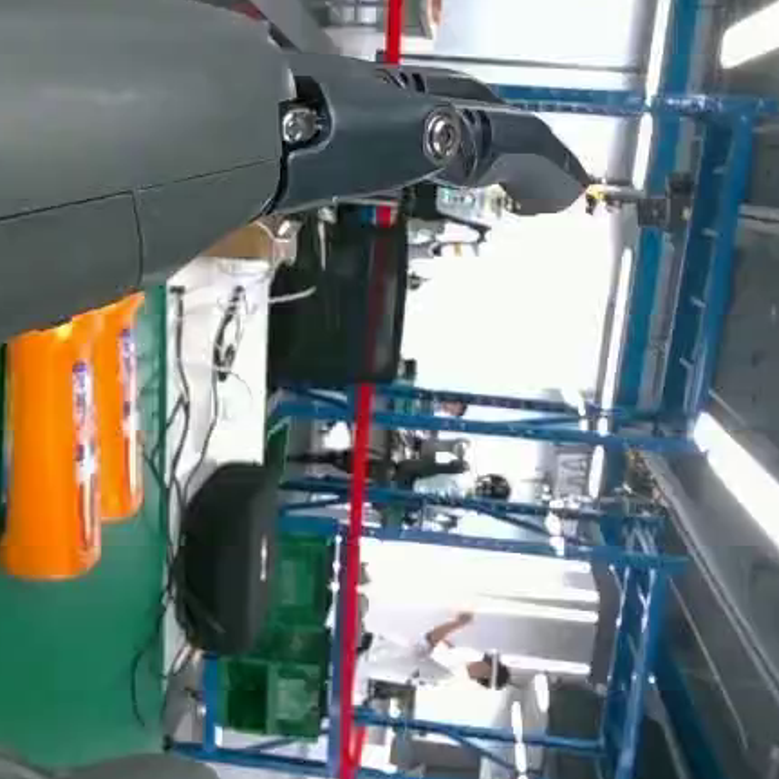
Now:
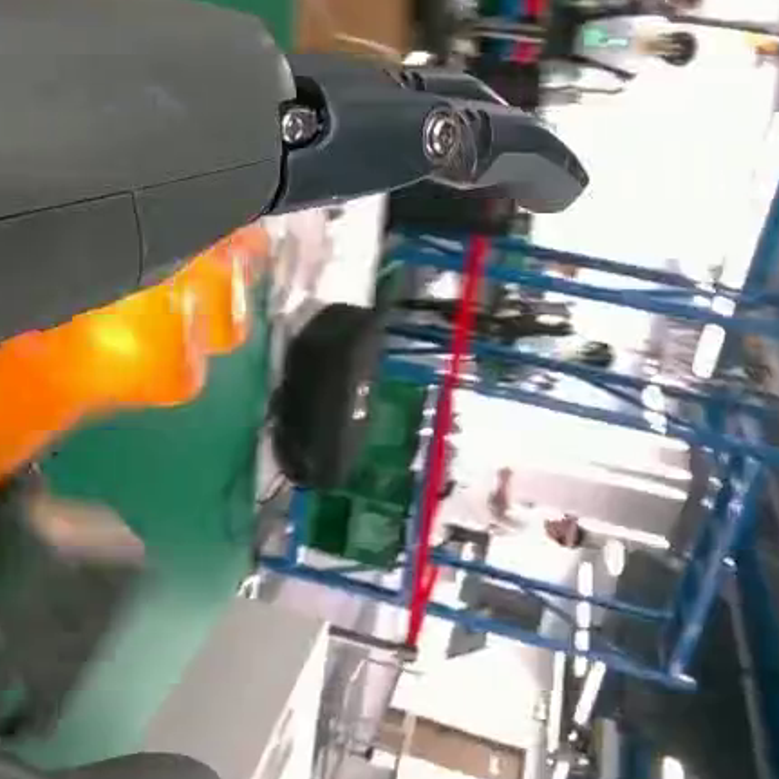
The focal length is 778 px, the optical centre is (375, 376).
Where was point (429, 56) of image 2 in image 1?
[295, 227]
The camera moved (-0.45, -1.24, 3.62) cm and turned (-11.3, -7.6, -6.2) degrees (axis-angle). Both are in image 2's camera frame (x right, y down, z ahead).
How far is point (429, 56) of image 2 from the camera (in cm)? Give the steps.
Match in image 1: (295, 227)
Lens distortion: small
Corrected for the turn = (295, 227) rotated by (11.3, 7.6, 6.2) degrees = (423, 58)
Disparity in x = 423 - 429 = -6 px, too small to triangulate
Depth ~ 85.6 cm
